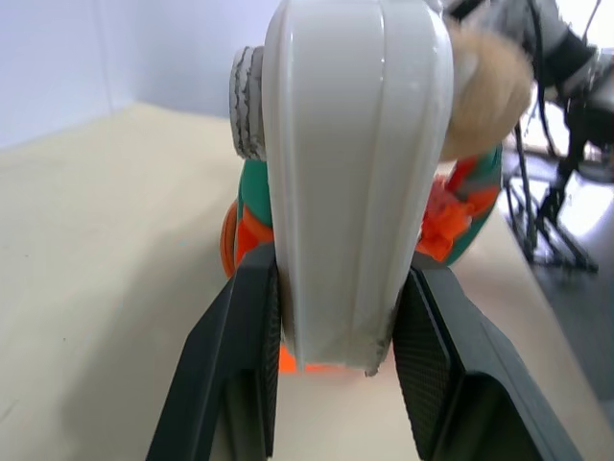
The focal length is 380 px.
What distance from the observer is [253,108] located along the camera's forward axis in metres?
0.070

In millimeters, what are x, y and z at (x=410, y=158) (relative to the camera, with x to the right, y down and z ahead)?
(17, -12, 61)

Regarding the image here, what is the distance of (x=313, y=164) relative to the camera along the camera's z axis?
0.062m

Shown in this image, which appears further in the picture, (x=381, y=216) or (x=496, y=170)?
(x=496, y=170)

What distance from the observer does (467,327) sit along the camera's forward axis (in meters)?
0.062

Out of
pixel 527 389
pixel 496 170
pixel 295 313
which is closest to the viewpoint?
pixel 527 389

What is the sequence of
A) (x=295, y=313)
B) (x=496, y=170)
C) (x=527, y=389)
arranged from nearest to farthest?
(x=527, y=389)
(x=295, y=313)
(x=496, y=170)

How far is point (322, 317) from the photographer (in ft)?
0.259

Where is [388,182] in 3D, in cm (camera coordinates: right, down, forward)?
(1.3, -0.8, 6.2)

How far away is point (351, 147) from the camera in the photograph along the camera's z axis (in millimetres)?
60

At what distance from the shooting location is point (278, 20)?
0.203 ft

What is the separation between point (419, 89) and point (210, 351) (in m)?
0.052

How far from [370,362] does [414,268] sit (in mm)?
26

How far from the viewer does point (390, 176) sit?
6.2cm

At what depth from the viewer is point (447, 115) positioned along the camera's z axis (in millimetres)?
61

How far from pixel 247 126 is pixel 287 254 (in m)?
0.025

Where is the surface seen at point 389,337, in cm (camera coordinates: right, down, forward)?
(1.8, 2.3, 8.3)

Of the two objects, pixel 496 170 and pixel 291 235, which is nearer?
pixel 291 235

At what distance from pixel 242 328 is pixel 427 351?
3.1 cm

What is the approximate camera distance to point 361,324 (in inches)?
3.12

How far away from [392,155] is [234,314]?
1.46 inches

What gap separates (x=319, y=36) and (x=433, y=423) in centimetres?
6.6
